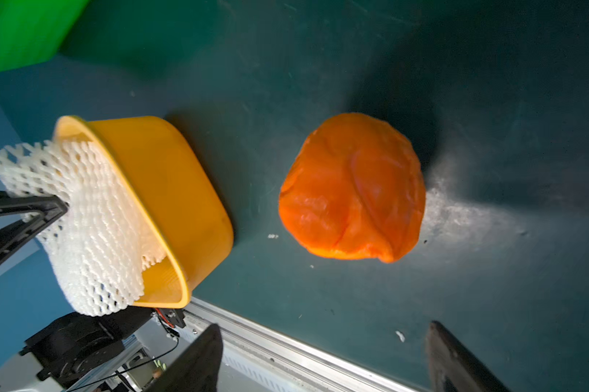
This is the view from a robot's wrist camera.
Question: Which side edge of the frame is the yellow tray at (149,152) closest to: right or left?
Answer: Left

Question: Where would you grab the yellow tray at (149,152), its left or right side, to pull it out toward the nearest side edge of the image?
Answer: Left

